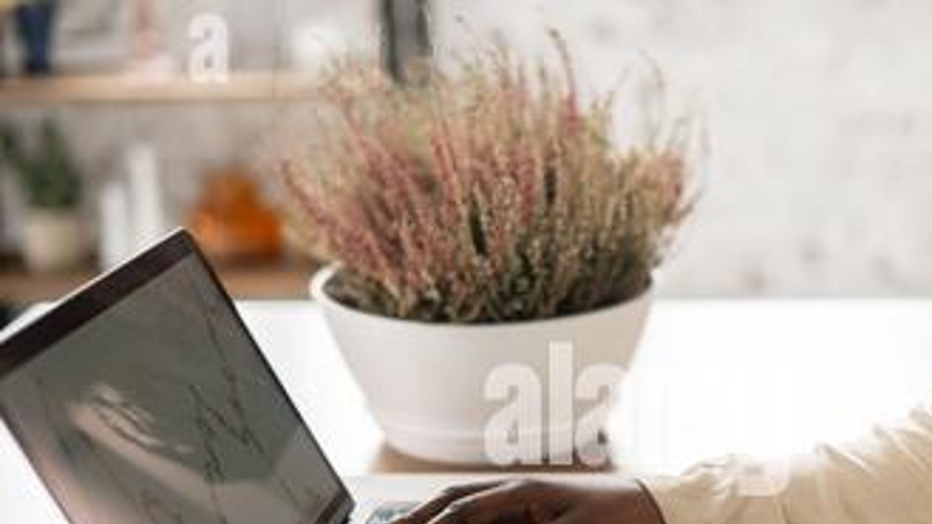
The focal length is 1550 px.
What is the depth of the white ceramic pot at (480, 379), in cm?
128.2
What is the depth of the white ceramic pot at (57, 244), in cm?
301.2
